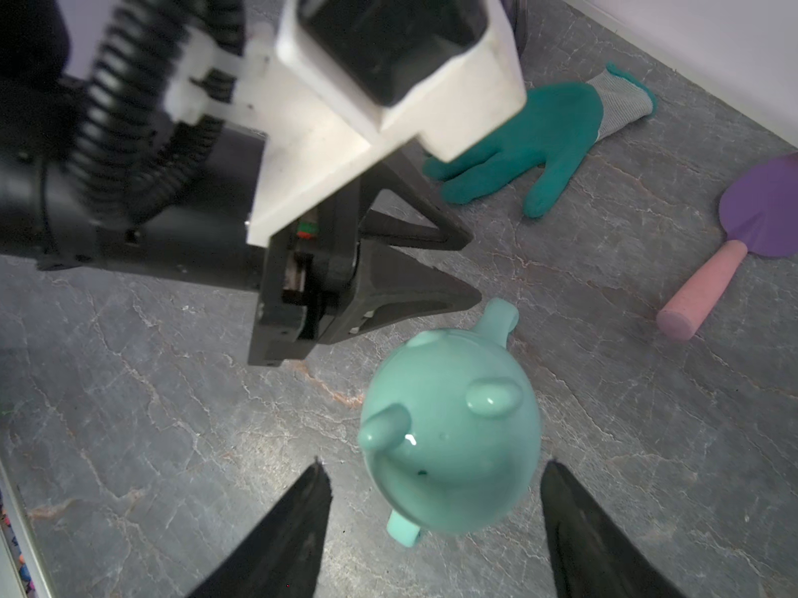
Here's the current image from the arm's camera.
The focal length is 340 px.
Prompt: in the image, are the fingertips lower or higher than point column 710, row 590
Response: higher

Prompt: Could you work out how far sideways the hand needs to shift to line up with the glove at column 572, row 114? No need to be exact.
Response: right 13 cm

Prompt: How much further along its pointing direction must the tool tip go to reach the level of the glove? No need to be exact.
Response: roughly 30 cm

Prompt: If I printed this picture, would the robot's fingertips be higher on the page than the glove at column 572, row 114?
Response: no

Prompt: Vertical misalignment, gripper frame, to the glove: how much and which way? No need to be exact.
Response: up 9 cm

